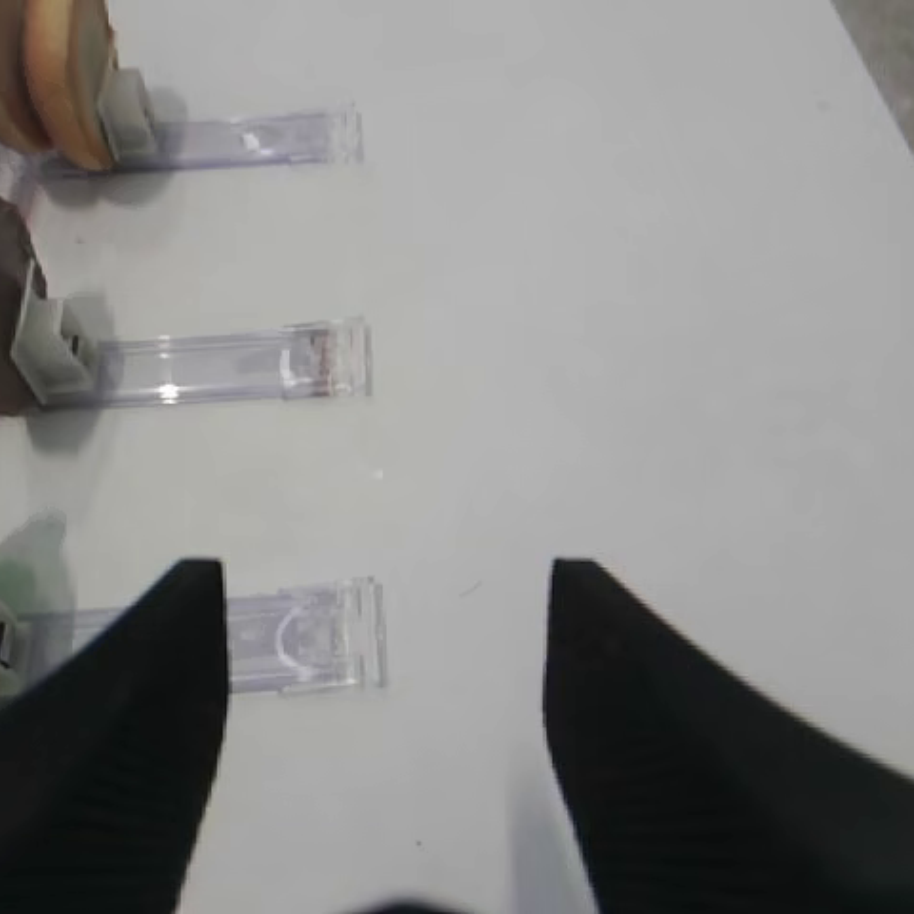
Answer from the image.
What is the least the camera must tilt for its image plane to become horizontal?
31°.

